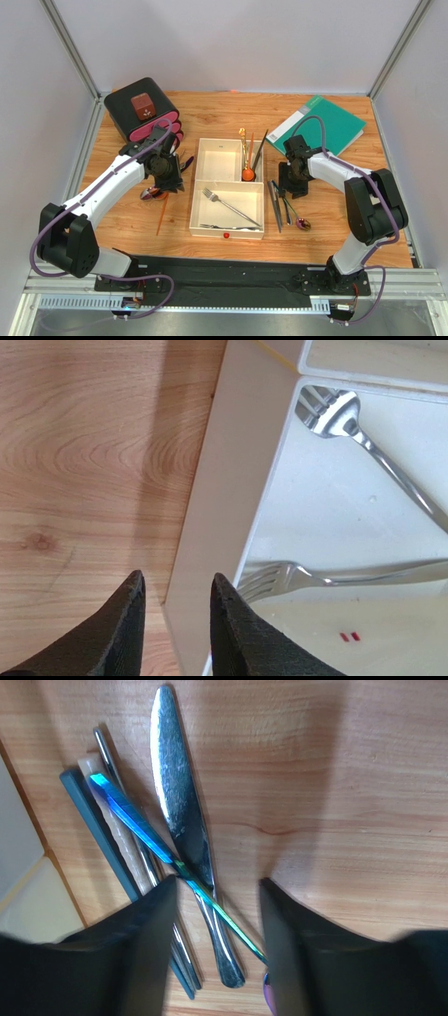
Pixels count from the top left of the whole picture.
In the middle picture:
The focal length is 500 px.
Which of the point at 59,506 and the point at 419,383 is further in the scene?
the point at 59,506

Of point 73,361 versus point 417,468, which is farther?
point 417,468

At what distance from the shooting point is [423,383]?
0.180 metres

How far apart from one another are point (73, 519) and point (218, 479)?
0.078m

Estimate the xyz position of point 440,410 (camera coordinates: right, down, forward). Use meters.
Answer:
(0.115, -0.052, 0.279)

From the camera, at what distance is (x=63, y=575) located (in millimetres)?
262

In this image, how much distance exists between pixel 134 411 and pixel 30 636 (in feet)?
0.482

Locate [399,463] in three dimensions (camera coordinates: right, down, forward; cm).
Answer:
(9.8, -2.5, 29.1)

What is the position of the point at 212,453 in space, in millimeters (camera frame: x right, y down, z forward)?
(-6, -25, 232)

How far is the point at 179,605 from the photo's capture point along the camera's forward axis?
273 mm

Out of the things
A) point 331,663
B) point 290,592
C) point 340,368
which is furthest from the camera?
point 290,592

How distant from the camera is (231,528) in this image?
0.673 feet

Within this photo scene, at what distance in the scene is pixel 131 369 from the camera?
215 mm

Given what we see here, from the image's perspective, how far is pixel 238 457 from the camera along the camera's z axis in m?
0.201

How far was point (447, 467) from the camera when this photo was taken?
0.997 ft

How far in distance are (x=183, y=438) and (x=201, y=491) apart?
0.027 m

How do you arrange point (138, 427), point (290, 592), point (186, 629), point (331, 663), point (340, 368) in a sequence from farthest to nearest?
point (290, 592) > point (331, 663) > point (186, 629) > point (138, 427) > point (340, 368)

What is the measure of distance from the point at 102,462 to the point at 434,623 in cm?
25.3

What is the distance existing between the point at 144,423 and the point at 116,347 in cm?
3.7

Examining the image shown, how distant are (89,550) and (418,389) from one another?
0.562ft

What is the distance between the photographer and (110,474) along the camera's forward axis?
23.9 cm

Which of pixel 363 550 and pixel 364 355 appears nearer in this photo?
pixel 364 355

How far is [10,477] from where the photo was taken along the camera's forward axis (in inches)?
8.76
